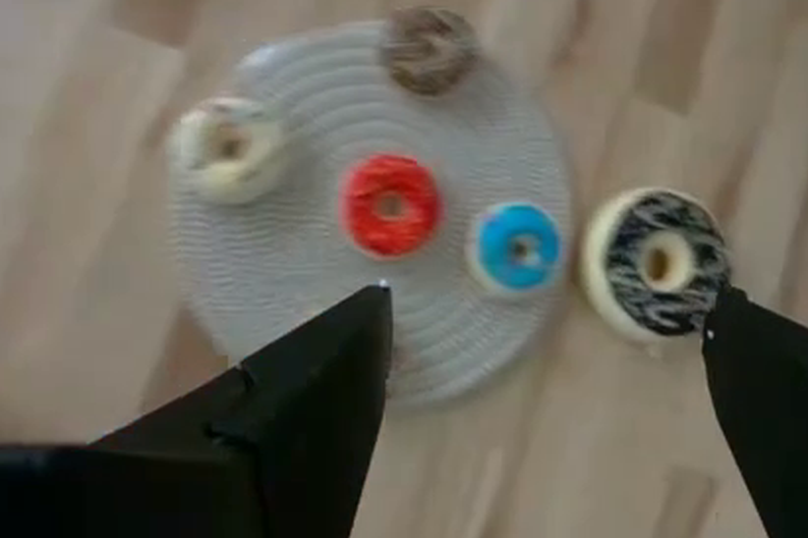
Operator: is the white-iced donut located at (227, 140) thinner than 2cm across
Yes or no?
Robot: No.
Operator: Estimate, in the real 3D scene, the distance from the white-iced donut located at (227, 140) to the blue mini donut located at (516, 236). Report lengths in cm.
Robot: ~14.7cm.
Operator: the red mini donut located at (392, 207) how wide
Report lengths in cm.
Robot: ~4.6cm.
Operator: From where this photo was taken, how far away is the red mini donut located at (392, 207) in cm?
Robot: ~31.2cm.
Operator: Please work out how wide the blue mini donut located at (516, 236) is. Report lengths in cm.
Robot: ~4.7cm.
